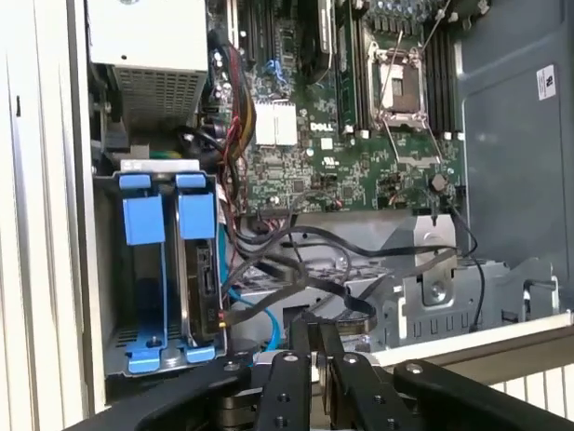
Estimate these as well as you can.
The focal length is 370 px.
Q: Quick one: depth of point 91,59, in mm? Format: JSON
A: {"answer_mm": 195}
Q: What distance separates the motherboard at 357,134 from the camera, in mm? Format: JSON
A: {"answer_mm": 397}
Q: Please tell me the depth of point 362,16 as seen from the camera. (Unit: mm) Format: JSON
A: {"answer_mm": 414}
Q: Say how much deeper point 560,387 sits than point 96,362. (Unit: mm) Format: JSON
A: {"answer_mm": 275}
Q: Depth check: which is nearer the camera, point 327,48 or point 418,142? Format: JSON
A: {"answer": "point 327,48"}
